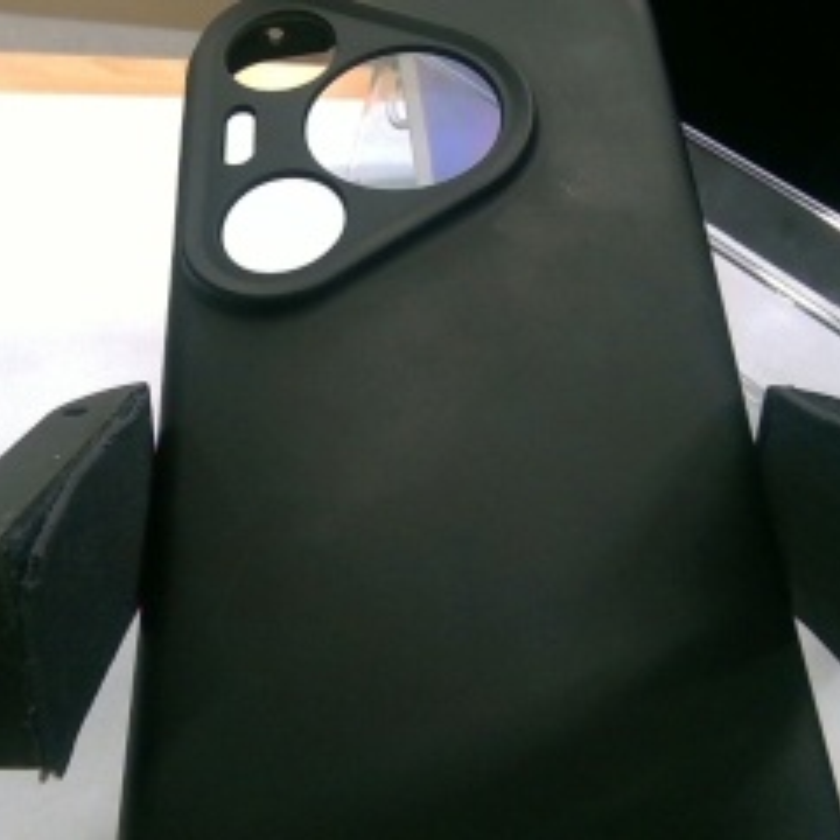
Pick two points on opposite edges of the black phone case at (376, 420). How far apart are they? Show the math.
Real size ≈ 7.1 cm
Endpoints: (162, 420), (743, 420)
Apparent size = 743 - 162 = 581 px
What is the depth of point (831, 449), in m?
0.08
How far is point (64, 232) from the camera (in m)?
0.27
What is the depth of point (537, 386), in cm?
9.3
